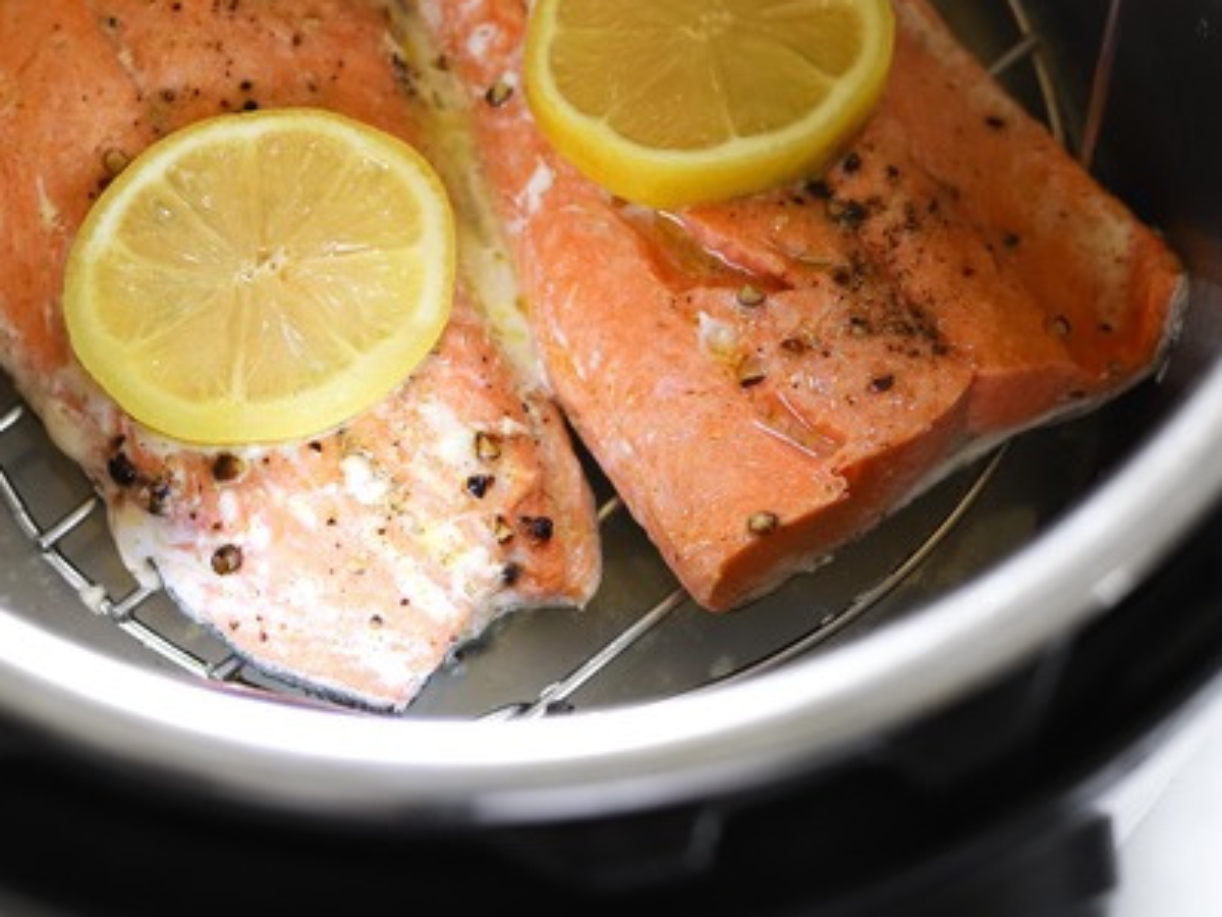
Prompt: Does the lemon slice near x=261, y=276 measure less than 0.97 inches from side to side?
Response: no

